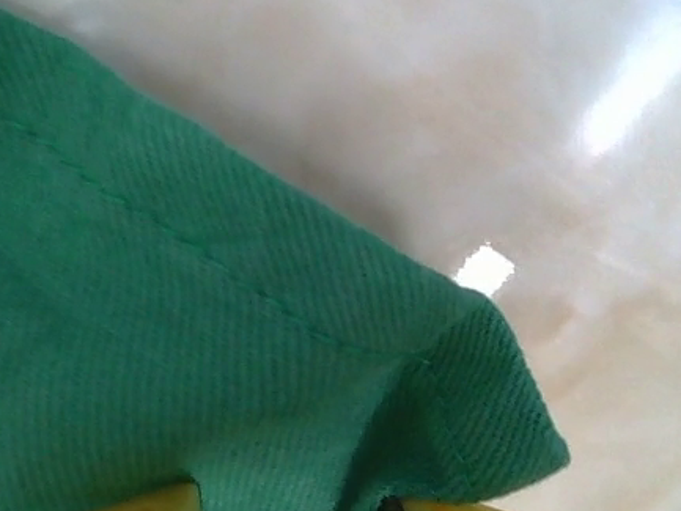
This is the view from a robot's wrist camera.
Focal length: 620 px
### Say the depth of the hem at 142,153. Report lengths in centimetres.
8.1

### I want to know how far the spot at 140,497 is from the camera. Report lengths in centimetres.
8.1

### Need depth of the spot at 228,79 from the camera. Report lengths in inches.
3.4

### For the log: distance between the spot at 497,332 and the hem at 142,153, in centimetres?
5.3

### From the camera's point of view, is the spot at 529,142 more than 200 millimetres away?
no

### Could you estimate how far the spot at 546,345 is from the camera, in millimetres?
107

